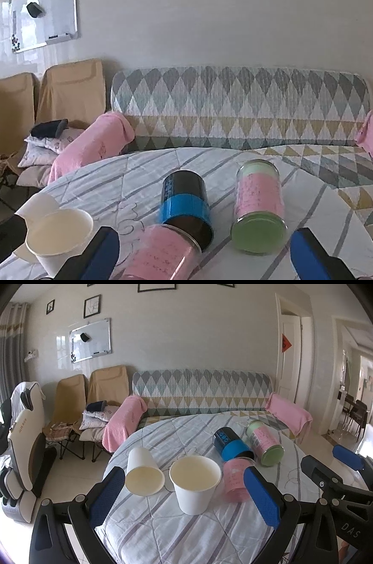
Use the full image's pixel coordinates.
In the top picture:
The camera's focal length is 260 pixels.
With the gripper opened to 4.2 centimetres, will the green-and-pink cup seen at (260, 212) fit between the fingers? Return a boolean.
=> false
What is the distance between the blue-banded dark cup seen at (185, 207) and the green-and-pink cup seen at (260, 212), measured point to point?
=> 8.1 centimetres
Is the green-and-pink cup seen at (260, 212) nearer to the camera than the pink cup seen at (162, 265), or the other way round?
=> the pink cup
